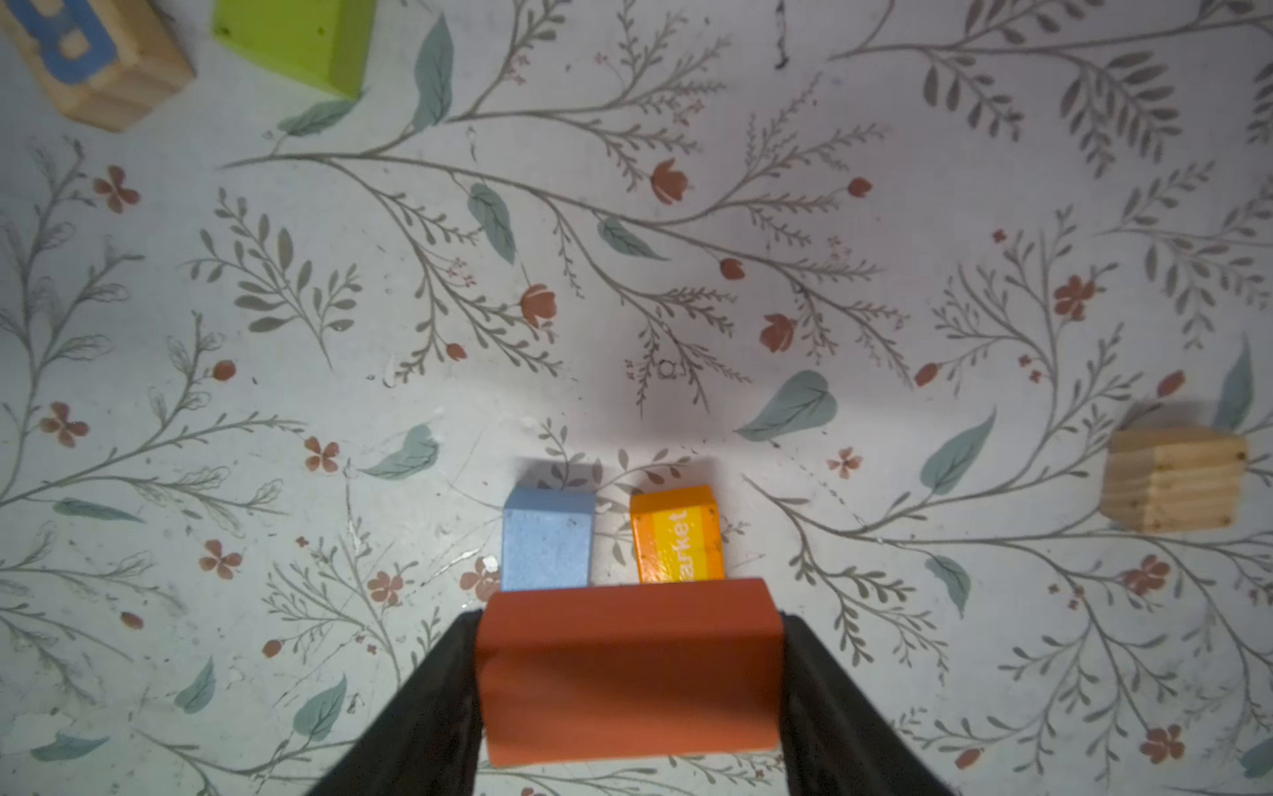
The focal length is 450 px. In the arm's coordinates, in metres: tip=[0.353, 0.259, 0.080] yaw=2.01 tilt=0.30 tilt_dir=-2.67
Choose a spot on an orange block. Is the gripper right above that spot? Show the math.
Orange block: at (616, 670)
Spot straight below the gripper: (627, 641)
Gap right in the picture ≈ -0.002 m
Gap up in the picture ≈ 0.001 m
Picture right, in the arm's axes = (cos(yaw), sin(yaw)) = (cos(2.01), sin(2.01)) = (-0.425, 0.905)
Picture up, in the arm's axes = (-sin(yaw), cos(yaw)) = (-0.905, -0.425)
Move = gap right × picture right + gap up × picture up = -0.002 × (-0.425, 0.905) + 0.001 × (-0.905, -0.425) = (0.000, -0.002) m
Target = tip + move = (0.353, 0.259) + (0.000, -0.002) = (0.353, 0.257) m
Length of the move = √(0.000² + (-0.002)²) = 0.002 m
Lined up (within 0.02 m)? 0.002 < 0.02, so yes
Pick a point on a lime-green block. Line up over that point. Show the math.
Lime-green block: at (307, 40)
Spot straight below the gripper: (627, 641)
Gap right in the picture ≈ -0.082 m
Gap up in the picture ≈ 0.129 m
Picture right, in the arm's axes = (cos(yaw), sin(yaw)) = (cos(2.01), sin(2.01)) = (-0.425, 0.905)
Picture up, in the arm's axes = (-sin(yaw), cos(yaw)) = (-0.905, -0.425)
Move = gap right × picture right + gap up × picture up = -0.082 × (-0.425, 0.905) + 0.129 × (-0.905, -0.425) = (-0.082, -0.129) m
Target = tip + move = (0.353, 0.259) + (-0.082, -0.129) = (0.271, 0.130) m
Length of the move = √((-0.082)² + (-0.129)²) = 0.153 m
Already lined up (within 0.02 m)? 0.153 ≥ 0.02, so no
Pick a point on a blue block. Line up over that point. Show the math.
Blue block: at (545, 515)
Spot straight below the gripper: (627, 641)
Gap right in the picture ≈ -0.026 m
Gap up in the picture ≈ 0.006 m
Picture right, in the arm's axes = (cos(yaw), sin(yaw)) = (cos(2.01), sin(2.01)) = (-0.425, 0.905)
Picture up, in the arm's axes = (-sin(yaw), cos(yaw)) = (-0.905, -0.425)
Move = gap right × picture right + gap up × picture up = -0.026 × (-0.425, 0.905) + 0.006 × (-0.905, -0.425) = (0.006, -0.026) m
Target = tip + move = (0.353, 0.259) + (0.006, -0.026) = (0.359, 0.233) m
Length of the move = √(0.006² + (-0.026)²) = 0.027 m
Already lined up (within 0.02 m)? 0.027 ≥ 0.02, so no
